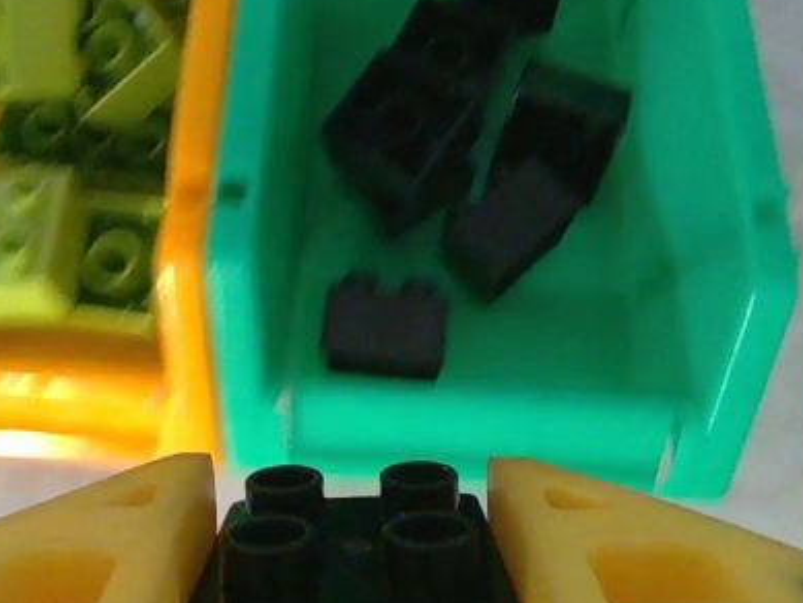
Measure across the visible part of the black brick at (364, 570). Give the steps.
Actual size ≈ 3.0 cm
Endpoints: (205, 570), (504, 570)
Size in pixels = 504 − 205 = 299 px
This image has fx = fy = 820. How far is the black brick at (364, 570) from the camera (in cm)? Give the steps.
Depth = focal length × actual size ÷ size in pixels = 820 × 3.0 ÷ 299 = 8.2 cm
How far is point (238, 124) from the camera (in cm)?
18.2
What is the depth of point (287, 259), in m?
0.216
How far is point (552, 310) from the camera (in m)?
0.237
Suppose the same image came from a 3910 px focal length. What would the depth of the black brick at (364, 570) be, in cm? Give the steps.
Depth = focal length × actual size ÷ size in pixels = 3910 × 3.0 ÷ 299 = 39.2 cm
